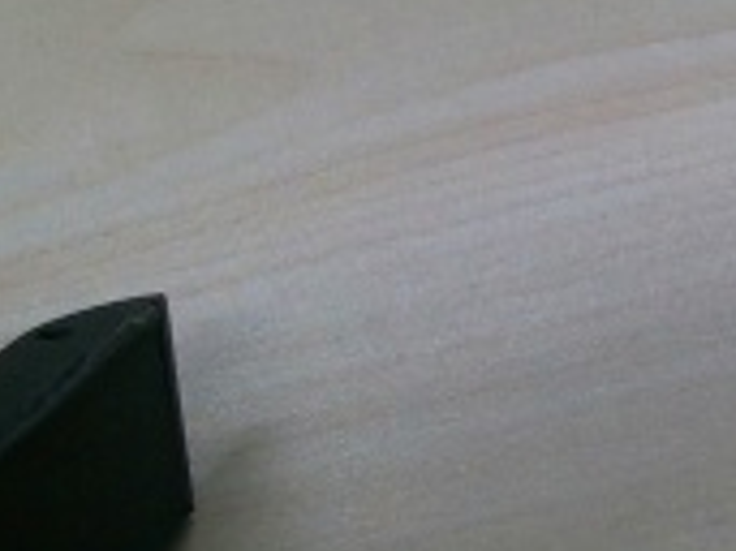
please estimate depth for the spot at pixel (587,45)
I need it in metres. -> 0.12 metres
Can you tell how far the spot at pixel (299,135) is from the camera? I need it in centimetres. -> 13 centimetres
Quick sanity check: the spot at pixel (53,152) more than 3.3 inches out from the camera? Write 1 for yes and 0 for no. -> 1
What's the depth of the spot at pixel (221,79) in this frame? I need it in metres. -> 0.13 metres
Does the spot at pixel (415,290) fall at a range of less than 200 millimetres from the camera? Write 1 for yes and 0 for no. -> 1
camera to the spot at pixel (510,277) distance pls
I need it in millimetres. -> 111 millimetres
